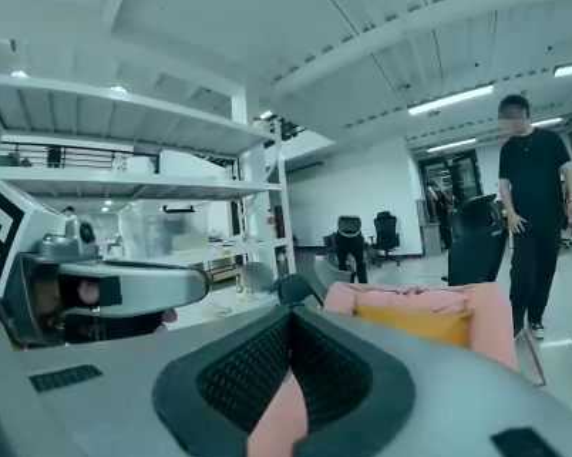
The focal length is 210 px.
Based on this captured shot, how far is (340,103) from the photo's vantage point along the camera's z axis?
2.924m

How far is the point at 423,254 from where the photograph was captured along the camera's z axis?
4337 mm

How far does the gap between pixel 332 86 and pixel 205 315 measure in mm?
2948

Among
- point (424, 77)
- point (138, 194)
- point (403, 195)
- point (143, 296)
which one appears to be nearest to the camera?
point (143, 296)

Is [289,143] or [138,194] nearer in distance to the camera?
[138,194]

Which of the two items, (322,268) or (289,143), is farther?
(289,143)

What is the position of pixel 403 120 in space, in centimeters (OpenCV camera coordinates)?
(226.3, -202.7, 344.0)

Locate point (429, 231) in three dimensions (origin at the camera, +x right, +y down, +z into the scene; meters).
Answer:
(3.174, 0.135, 4.245)

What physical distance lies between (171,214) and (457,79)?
386.1 cm

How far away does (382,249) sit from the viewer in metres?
4.457

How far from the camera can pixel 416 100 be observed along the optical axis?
2.798m

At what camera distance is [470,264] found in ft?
2.424

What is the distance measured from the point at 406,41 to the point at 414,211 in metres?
3.411

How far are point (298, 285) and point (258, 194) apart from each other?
90.6cm

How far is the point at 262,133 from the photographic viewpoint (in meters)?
1.531

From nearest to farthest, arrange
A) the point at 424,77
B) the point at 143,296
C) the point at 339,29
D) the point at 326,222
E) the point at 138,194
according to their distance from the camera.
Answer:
1. the point at 143,296
2. the point at 138,194
3. the point at 339,29
4. the point at 424,77
5. the point at 326,222

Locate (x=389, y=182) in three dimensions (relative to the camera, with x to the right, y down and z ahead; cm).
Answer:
(227.9, -96.5, 434.4)

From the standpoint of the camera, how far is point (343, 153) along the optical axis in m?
4.752

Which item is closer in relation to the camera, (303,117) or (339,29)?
(339,29)

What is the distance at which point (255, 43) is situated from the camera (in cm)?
162.3

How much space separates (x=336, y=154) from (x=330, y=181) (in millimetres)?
674

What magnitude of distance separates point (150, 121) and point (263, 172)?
119.6 cm

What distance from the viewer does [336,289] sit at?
2.816 feet
